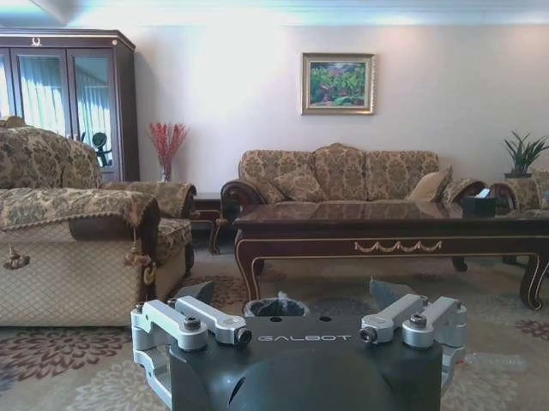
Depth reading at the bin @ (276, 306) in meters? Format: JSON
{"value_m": 1.30}

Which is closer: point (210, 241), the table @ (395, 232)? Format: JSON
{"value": "table @ (395, 232)"}

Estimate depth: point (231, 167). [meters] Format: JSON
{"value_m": 3.70}

